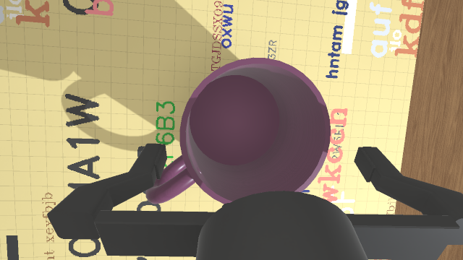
Determine whether the gripper is lined up with the mug located at <249, 133> to a tolerance of 1 centimeter.
a. No b. Yes
a.
Lateral shift needed to align the end effector with pixel <264, 183> in cm?
Right: 0.5 centimeters
In this wrist-cam shot, is pixel <399, 164> on the left or the right side of the fingers?
a. left b. right
b.
In 3D, how far are the fingertips from pixel <35, 81>?
a. 17.6 centimeters b. 12.3 centimeters
a.
